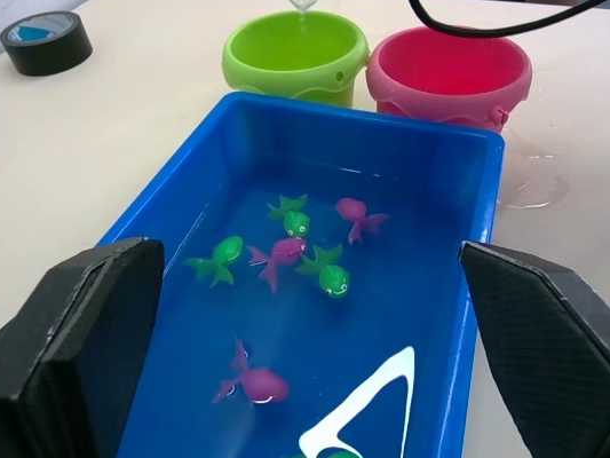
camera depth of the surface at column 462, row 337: 19.1cm
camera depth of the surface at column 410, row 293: 27.3cm
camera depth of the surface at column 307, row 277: 28.5cm
